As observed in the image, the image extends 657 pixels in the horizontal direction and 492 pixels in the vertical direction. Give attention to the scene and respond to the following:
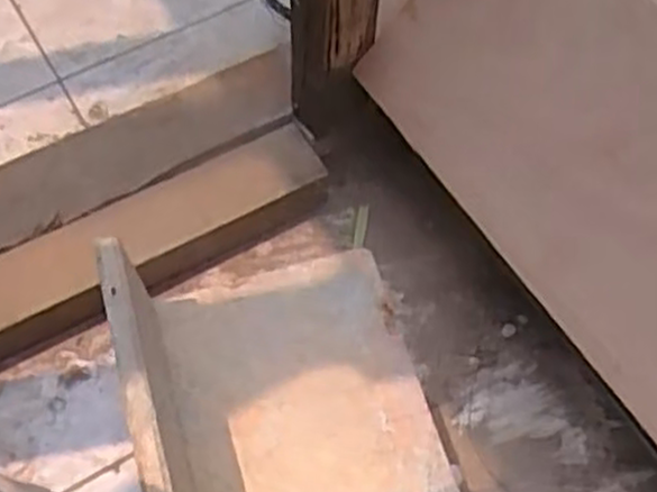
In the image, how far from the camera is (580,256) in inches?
24.38

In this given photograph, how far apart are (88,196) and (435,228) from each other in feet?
1.057

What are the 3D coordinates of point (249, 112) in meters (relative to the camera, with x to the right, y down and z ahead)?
(-0.075, -0.127, 0.816)

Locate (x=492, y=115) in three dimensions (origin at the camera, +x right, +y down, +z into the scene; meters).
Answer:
(0.124, -0.099, 0.651)

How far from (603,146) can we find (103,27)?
588mm

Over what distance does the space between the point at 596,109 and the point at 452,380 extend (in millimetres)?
268

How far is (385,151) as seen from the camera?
0.803 m

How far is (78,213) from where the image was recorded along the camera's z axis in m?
0.759

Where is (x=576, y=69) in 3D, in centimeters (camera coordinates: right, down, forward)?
(17.4, -12.4, 60.3)

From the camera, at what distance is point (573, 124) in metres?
0.612

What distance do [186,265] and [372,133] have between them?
0.208 metres

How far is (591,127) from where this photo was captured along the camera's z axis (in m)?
0.603

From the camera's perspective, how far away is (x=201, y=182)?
2.549ft

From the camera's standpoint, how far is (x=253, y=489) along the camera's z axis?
62.0cm

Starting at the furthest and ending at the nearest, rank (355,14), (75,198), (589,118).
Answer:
(75,198)
(355,14)
(589,118)

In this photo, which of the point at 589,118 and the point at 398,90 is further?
the point at 398,90

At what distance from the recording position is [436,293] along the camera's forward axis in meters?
0.787

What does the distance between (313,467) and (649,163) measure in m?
0.319

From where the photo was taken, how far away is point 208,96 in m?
0.830

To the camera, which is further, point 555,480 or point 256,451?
point 555,480

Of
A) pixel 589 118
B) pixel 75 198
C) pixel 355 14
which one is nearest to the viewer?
pixel 589 118

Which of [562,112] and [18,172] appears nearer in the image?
[562,112]

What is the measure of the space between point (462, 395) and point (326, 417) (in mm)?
145
